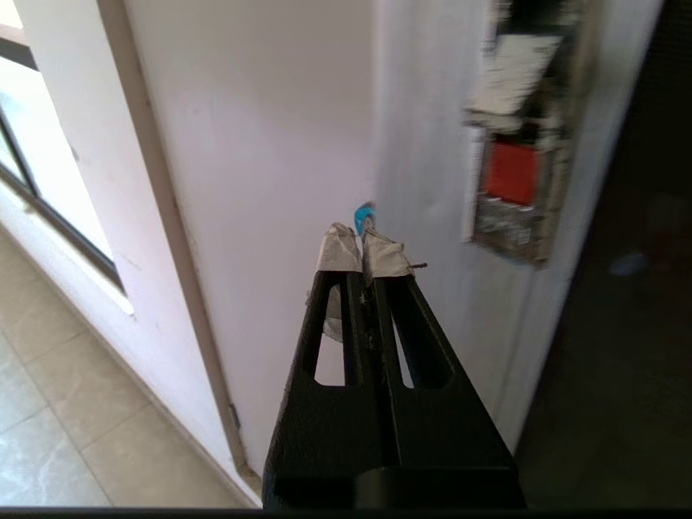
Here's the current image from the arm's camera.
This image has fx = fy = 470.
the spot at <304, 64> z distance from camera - 441 millimetres
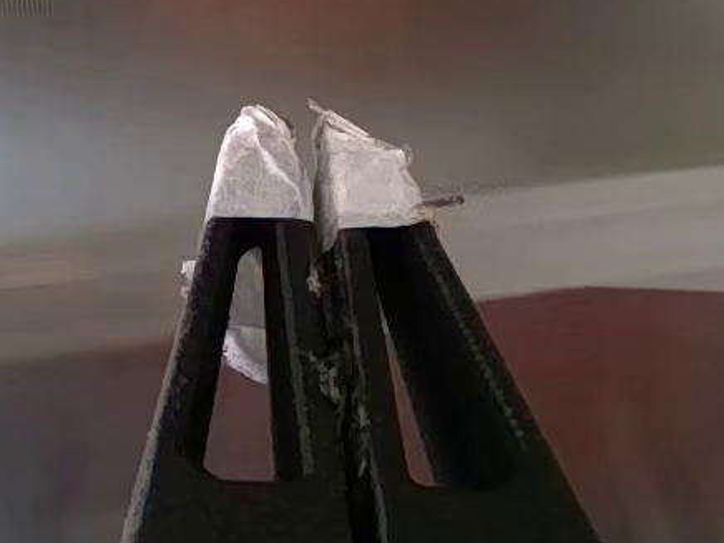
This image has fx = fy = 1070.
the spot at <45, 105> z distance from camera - 305 millimetres
